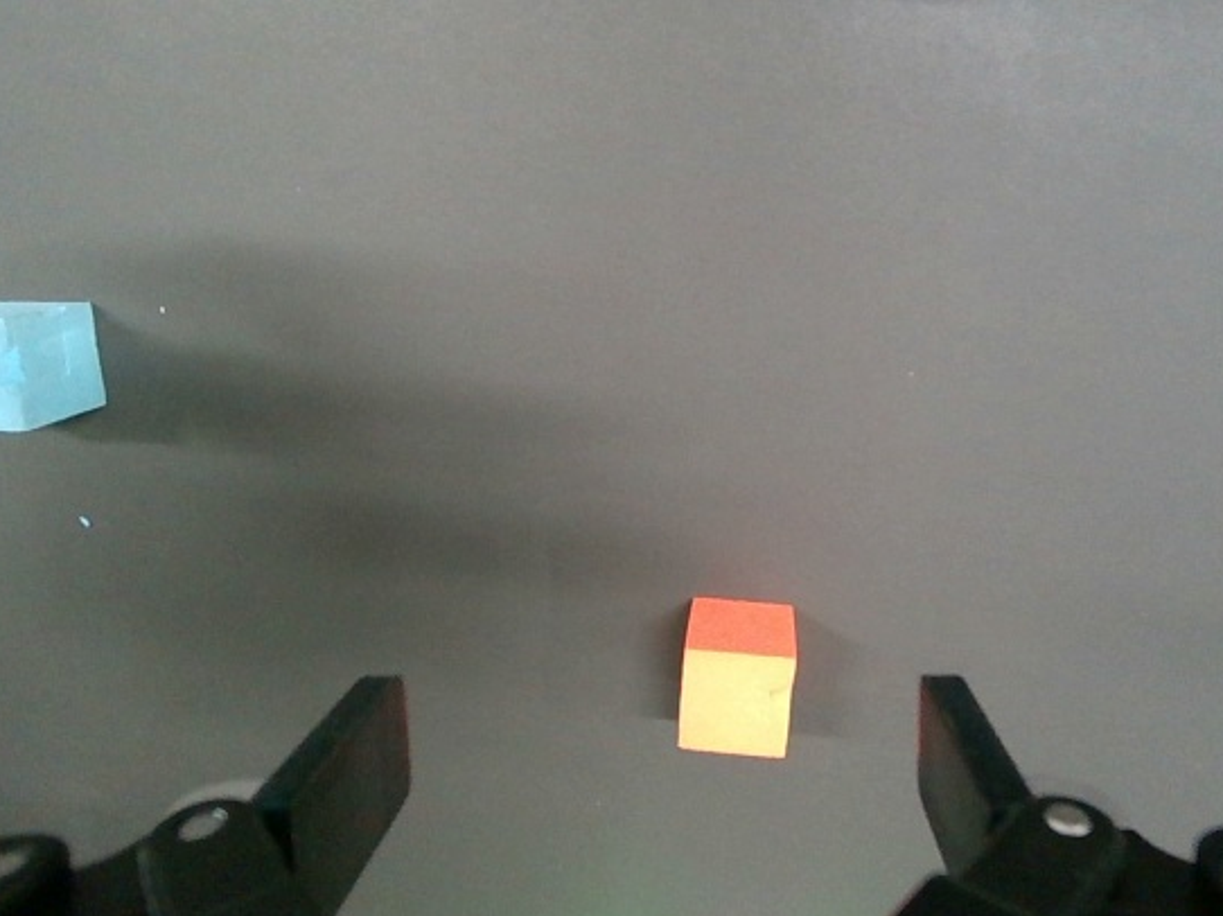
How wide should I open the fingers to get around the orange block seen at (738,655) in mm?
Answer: 59 mm
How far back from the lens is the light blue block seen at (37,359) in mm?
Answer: 470 mm
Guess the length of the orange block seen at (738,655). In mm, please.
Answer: 83 mm
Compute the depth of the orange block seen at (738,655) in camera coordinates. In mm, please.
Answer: 464 mm
